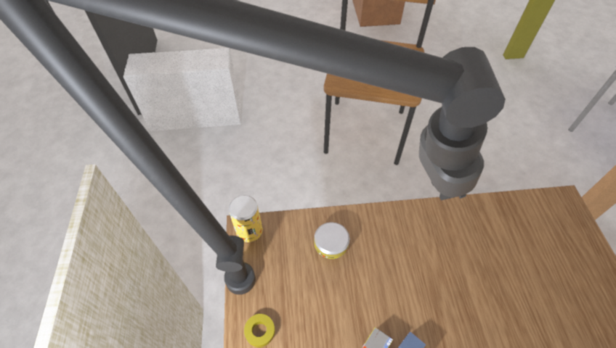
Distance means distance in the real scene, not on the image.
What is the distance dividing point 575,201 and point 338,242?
2.126 feet

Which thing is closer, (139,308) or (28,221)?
(139,308)

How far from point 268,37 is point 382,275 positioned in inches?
28.47

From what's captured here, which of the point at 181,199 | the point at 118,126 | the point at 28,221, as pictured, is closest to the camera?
the point at 118,126

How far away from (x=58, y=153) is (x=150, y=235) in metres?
0.789

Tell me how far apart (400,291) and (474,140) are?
566 mm

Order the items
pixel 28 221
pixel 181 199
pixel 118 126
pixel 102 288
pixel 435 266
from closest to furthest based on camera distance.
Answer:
pixel 118 126, pixel 181 199, pixel 102 288, pixel 435 266, pixel 28 221

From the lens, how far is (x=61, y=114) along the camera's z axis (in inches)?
91.11

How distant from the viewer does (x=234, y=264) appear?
772mm

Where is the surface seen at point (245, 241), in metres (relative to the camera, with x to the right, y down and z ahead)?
(-0.154, 0.165, 0.971)

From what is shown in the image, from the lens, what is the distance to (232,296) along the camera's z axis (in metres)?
0.901

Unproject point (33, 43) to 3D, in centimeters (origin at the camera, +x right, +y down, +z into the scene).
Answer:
(-25.1, -12.0, 36.1)

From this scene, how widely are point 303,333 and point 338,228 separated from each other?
25.4 centimetres

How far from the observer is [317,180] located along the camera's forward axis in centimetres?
203.7

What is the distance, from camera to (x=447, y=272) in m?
0.932

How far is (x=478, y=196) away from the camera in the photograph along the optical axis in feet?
3.460

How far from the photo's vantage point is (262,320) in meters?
0.852

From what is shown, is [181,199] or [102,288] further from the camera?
[102,288]

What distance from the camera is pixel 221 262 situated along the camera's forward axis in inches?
30.02

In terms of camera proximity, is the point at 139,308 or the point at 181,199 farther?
the point at 139,308

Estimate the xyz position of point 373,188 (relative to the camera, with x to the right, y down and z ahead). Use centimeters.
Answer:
(33.5, 7.2, 201.0)

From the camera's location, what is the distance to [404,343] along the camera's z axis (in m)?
0.806

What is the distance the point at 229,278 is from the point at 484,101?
0.698 metres
